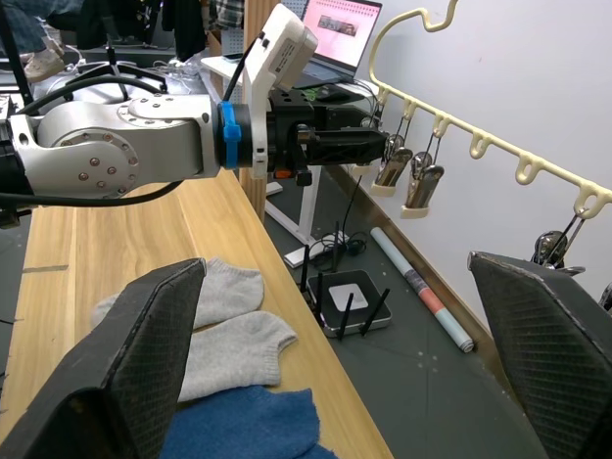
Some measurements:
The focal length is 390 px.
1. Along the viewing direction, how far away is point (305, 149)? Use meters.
0.290 meters.
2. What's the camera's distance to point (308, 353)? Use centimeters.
38.8 centimeters.
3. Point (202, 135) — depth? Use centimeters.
26.2 centimeters.
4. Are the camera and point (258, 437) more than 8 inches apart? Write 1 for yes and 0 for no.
1
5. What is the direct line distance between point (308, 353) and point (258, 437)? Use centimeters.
9.9 centimeters.
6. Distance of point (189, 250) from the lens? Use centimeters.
48.8 centimeters.
